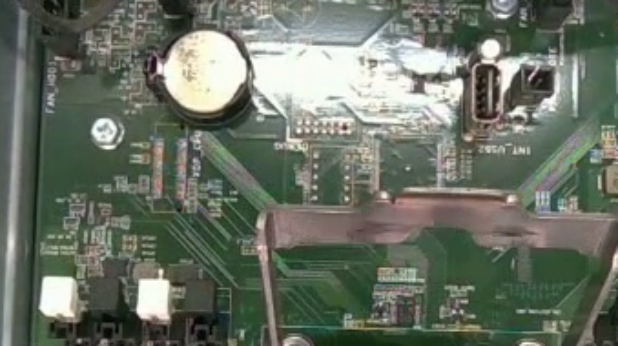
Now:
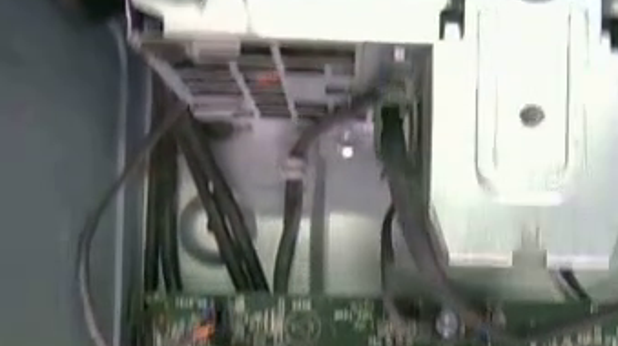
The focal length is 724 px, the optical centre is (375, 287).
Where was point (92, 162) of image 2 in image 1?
out of view
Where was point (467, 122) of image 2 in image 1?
out of view
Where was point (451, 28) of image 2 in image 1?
out of view
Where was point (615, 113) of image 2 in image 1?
out of view
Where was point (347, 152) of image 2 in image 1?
out of view
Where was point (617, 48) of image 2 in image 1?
out of view
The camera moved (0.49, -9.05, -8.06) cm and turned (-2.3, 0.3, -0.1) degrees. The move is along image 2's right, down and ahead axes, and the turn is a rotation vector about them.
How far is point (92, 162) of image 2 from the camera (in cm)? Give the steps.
In image 1: out of view, so can't triangulate
Depth by eye ≈ 21.8 cm
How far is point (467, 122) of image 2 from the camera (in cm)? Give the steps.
In image 1: out of view, so can't triangulate
Depth by eye ≈ 17.3 cm
